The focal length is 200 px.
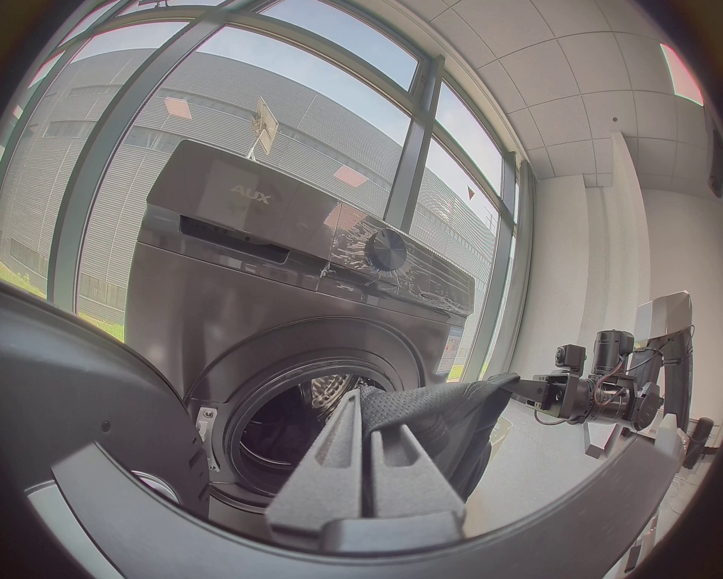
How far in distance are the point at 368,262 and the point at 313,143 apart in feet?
3.12

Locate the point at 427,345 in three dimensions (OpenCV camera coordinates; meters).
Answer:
(0.128, 0.110, 0.359)

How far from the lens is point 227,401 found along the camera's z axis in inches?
7.82

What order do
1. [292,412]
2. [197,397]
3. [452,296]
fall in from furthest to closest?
[292,412] → [452,296] → [197,397]

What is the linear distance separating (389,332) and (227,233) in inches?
10.18

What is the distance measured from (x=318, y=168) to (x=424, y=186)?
729 mm

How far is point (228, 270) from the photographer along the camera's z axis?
0.590 feet

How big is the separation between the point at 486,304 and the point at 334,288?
2046 mm

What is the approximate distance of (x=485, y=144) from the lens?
5.188 feet

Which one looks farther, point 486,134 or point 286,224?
point 486,134

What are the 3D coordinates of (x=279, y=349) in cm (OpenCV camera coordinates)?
(-10.0, 7.6, 22.7)

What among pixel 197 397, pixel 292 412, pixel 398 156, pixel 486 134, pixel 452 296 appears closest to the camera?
pixel 197 397

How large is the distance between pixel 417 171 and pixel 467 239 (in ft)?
2.77

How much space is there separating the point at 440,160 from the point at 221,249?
5.317ft

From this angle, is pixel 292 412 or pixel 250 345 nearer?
pixel 250 345

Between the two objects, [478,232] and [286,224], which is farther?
[478,232]

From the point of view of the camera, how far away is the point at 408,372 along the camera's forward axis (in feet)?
1.15

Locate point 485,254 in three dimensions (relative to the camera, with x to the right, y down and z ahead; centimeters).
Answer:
(125.0, -34.4, 173.7)

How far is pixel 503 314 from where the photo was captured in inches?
71.49

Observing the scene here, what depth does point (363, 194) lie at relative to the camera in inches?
40.09

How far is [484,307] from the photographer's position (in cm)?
180.8

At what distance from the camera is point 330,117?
861mm

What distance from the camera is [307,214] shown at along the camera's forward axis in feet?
0.70
